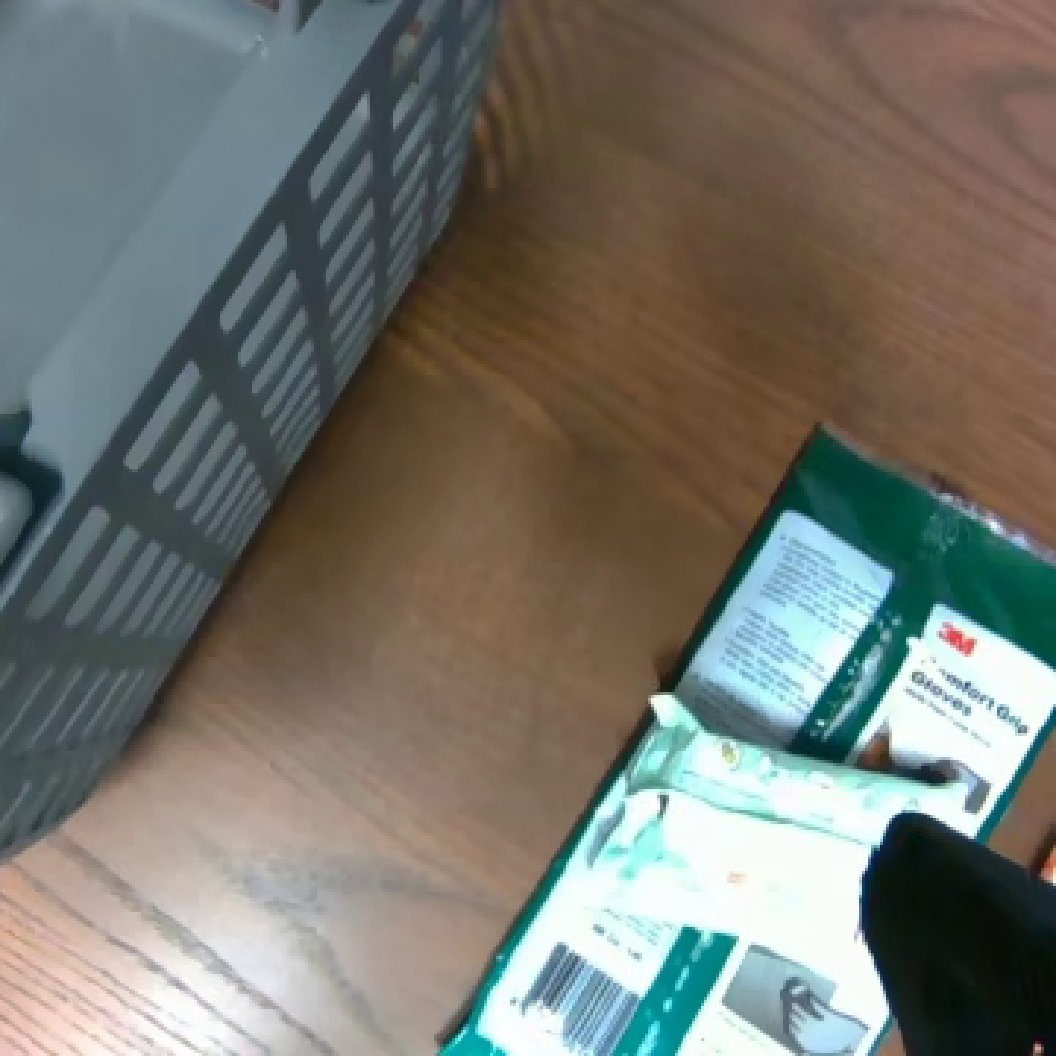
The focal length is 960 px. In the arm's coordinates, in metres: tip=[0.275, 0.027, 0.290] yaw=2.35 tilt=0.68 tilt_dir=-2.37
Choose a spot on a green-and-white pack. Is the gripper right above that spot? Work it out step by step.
Green-and-white pack: pixel (890, 655)
Where the gripper would land: (412, 772)
Gap right in the image: about 0.190 m
Gap up in the image: about 0.047 m
Image right, in the arm's axes = (cos(yaw), sin(yaw)) = (cos(2.35), sin(2.35)) = (-0.703, 0.711)
Image up, in the arm's axes = (-sin(yaw), cos(yaw)) = (-0.711, -0.703)
Move = gap right * image right + gap up * image up = 0.190 * (-0.703, 0.711) + 0.047 * (-0.711, -0.703) = (-0.167, 0.102) m
Target = tip + move = (0.275, 0.027) + (-0.167, 0.102) = (0.108, 0.129) m
Distance to move = sqrt((-0.167)^2 + 0.102^2) = 0.196 m
Lined up (within 0.02 m)? 0.196 >= 0.02, so no
